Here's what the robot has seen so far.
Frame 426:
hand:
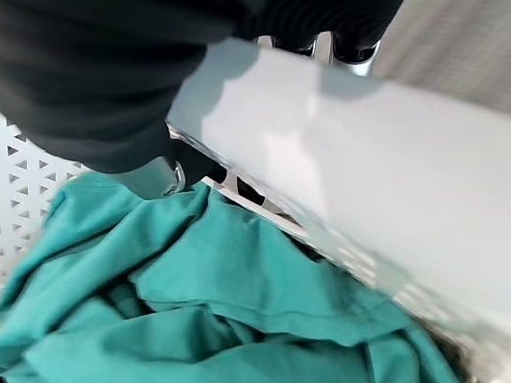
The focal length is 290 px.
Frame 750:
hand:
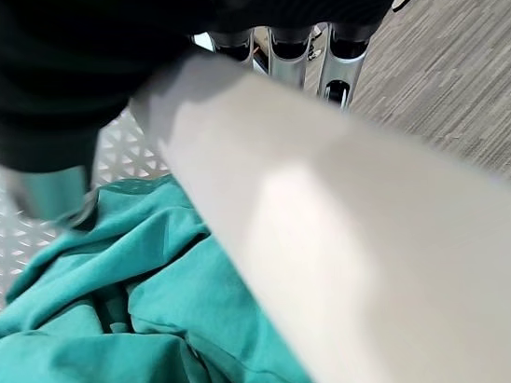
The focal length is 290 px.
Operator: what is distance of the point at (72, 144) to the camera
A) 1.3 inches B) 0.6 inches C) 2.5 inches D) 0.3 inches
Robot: C) 2.5 inches
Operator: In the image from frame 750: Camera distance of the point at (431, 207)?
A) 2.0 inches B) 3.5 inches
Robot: A) 2.0 inches
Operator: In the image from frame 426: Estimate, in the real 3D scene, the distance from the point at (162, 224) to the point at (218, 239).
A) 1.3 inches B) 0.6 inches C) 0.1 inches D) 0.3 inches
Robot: A) 1.3 inches
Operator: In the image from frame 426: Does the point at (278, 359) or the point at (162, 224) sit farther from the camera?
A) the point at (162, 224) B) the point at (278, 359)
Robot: A) the point at (162, 224)
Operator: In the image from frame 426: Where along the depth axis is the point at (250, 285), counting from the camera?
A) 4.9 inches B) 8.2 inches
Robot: A) 4.9 inches
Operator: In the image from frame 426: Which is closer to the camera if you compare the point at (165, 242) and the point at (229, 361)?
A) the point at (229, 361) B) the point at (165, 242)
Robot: A) the point at (229, 361)
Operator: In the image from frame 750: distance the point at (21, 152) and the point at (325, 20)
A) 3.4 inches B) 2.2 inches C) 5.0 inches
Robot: A) 3.4 inches
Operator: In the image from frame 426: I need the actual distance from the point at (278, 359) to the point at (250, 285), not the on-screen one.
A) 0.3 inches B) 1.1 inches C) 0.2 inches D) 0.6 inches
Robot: B) 1.1 inches
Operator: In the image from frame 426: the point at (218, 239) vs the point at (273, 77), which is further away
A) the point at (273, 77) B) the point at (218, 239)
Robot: B) the point at (218, 239)
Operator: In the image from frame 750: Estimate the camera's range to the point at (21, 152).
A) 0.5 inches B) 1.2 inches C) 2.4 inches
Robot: C) 2.4 inches
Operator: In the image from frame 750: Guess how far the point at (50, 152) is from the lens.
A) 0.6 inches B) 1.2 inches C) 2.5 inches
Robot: C) 2.5 inches
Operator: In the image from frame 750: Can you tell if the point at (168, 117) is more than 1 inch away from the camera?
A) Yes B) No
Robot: A) Yes
